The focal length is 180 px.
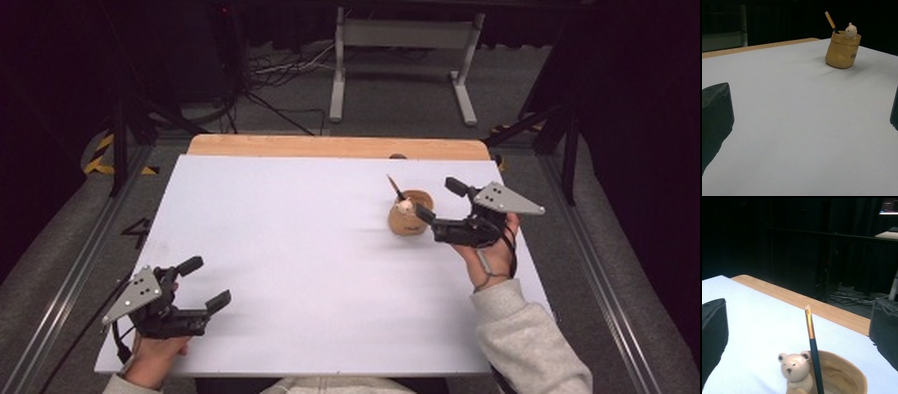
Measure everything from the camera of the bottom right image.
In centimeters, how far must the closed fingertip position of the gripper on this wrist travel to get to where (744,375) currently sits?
21.1

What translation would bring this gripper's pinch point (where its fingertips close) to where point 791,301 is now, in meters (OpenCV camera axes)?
(-0.024, 0.009, 0.413)

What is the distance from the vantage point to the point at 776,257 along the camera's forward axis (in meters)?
1.546

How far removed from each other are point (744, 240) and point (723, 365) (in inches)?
47.41

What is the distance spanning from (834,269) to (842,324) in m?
1.424

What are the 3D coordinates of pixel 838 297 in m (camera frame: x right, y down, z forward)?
(0.435, 0.023, 2.076)

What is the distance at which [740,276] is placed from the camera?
686 millimetres

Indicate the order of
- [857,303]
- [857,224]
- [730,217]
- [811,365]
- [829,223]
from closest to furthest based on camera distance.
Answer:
[811,365]
[730,217]
[829,223]
[857,224]
[857,303]

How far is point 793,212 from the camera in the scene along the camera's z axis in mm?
1483

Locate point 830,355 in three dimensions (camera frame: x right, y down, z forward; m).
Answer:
(0.035, 0.070, 0.213)

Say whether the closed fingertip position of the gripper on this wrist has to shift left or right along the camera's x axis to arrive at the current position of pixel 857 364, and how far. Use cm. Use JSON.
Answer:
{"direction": "right", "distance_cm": 9.8}

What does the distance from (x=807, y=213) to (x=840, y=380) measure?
4.782 ft

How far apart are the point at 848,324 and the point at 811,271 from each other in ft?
3.982

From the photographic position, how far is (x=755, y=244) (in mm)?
1423

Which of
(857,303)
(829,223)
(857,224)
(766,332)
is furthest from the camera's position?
(857,303)

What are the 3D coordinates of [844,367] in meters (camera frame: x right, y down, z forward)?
(0.050, 0.082, 0.208)

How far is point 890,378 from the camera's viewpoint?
28.7 centimetres

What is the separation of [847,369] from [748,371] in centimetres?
15.6

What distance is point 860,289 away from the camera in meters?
2.168

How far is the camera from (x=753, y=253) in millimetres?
1434

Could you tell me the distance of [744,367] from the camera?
0.281 meters

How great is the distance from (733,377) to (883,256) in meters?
1.971

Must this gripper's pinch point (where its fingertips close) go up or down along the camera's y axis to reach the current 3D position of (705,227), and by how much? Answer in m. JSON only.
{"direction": "up", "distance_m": 0.424}

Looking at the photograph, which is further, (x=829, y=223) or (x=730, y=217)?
(x=829, y=223)

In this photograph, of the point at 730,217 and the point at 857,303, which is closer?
the point at 730,217

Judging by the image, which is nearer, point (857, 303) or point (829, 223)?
point (829, 223)

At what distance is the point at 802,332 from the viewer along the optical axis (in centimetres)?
37.4
